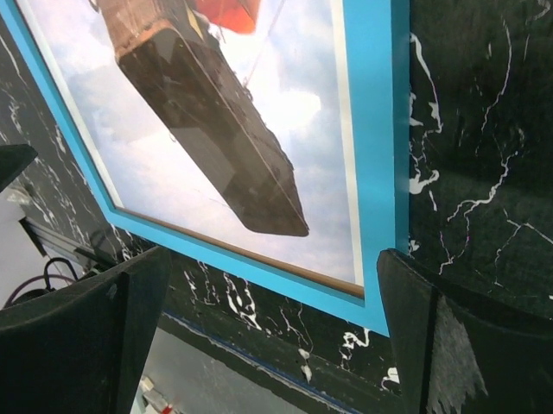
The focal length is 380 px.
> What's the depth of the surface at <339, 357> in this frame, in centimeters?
Looks like 32 centimeters.
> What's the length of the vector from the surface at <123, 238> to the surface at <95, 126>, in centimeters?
Roughly 19 centimeters in a straight line.
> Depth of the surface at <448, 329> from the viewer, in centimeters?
I'd estimate 8 centimeters.
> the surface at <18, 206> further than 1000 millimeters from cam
No.
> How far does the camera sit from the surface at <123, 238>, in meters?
It's roughly 0.48 meters from the lens.
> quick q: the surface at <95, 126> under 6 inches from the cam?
No.
